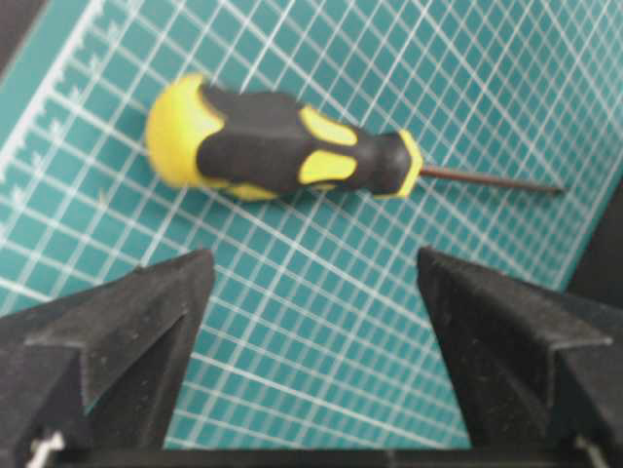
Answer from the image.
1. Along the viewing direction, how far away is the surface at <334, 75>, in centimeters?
roughly 21.2 centimeters
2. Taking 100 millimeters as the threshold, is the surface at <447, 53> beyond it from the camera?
yes
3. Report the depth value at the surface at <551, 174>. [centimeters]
roughly 30.8 centimeters
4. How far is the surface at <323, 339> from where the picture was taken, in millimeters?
roughly 245 millimeters
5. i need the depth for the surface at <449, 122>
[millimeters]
roughly 253 millimeters
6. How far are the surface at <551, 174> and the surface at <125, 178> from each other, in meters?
roughly 0.214 meters
